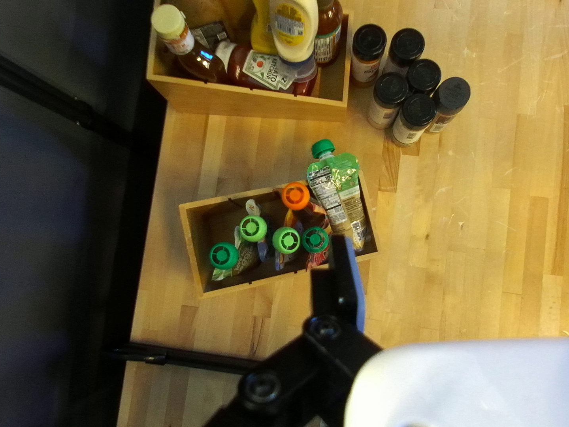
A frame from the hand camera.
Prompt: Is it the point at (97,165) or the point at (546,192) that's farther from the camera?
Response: The point at (97,165) is more distant.

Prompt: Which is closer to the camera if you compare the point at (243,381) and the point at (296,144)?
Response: That's the point at (243,381).

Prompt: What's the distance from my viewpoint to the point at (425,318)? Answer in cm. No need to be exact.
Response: Approximately 61 cm.

